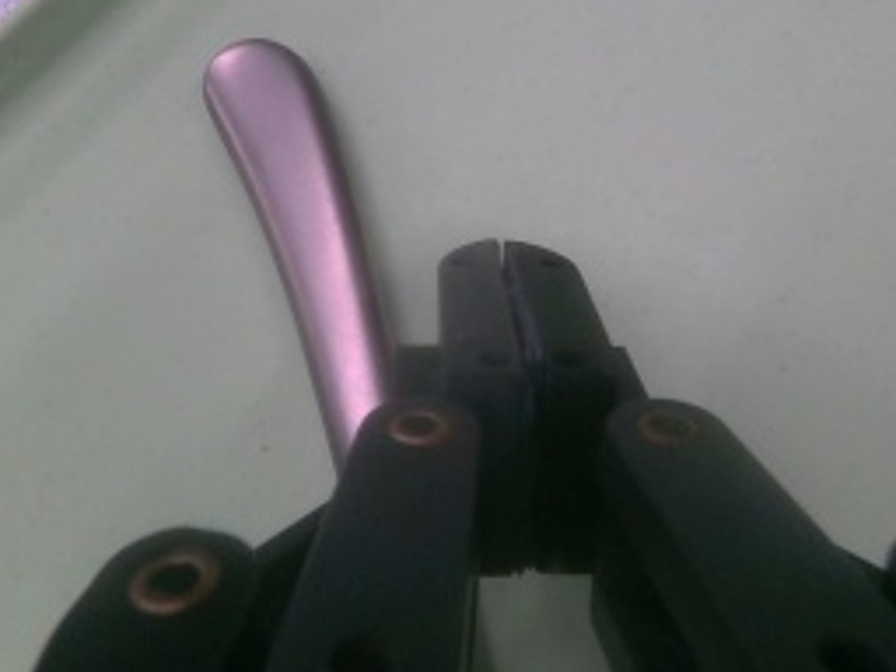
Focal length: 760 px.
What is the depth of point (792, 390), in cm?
11.1
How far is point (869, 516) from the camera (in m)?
0.105
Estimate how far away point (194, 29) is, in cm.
13.8
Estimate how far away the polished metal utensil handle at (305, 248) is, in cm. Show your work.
Actual size ≈ 1.4 cm
Opposite edges: (274, 260), (359, 229)
Size in the image = √((359 − 274)² + (260 − 229)²) = 90 px
Depth = focal length × actual size ÷ size in the image = 760 × 1.4 ÷ 90 = 11.8 cm
